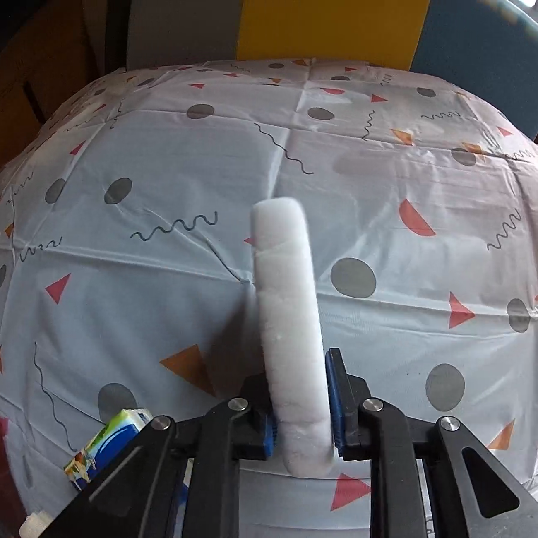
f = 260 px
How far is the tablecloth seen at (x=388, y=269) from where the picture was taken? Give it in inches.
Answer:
6.6 in
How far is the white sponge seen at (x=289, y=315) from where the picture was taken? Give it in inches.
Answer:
3.2 in
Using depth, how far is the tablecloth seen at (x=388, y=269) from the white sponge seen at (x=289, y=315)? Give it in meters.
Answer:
0.109 m
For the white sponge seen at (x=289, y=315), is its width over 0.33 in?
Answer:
yes
